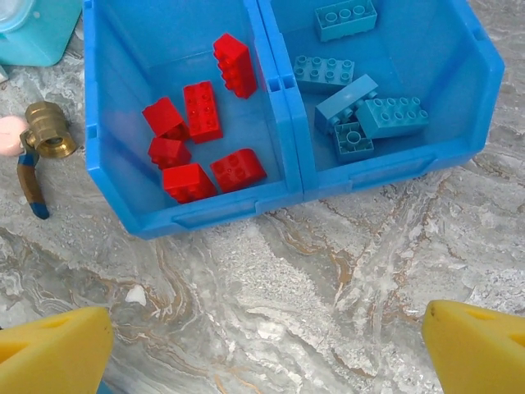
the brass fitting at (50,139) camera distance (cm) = 36
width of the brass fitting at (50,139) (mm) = 47
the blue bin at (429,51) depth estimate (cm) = 28
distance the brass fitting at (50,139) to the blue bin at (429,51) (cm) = 40
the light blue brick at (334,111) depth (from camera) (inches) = 12
